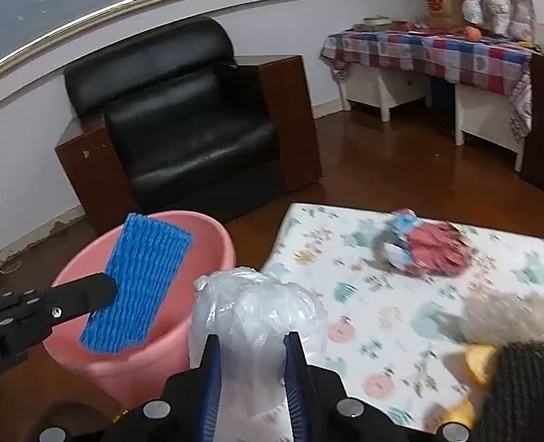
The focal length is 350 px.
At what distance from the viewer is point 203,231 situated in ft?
1.247

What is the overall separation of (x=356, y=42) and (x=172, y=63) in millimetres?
1010

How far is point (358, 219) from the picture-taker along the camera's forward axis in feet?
1.193

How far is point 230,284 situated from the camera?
13.5 cm

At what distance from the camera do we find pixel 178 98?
1423 millimetres

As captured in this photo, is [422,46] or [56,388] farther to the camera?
[422,46]

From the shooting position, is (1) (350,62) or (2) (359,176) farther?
(1) (350,62)

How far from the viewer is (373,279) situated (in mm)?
304

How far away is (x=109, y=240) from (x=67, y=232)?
1.513m

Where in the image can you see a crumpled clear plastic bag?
(256, 309)

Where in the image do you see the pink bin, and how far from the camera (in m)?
(209, 242), 0.372 m

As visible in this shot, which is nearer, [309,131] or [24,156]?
[309,131]

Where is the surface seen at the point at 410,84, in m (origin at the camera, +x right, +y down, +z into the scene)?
(0.841, -0.844, 1.870)

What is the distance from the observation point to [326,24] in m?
1.868

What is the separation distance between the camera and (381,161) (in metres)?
1.520

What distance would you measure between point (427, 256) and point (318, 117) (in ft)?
6.601

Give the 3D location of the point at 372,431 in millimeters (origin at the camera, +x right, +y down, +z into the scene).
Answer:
(23, 45, 63)

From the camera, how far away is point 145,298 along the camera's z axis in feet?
0.626

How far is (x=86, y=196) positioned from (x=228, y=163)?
0.489m
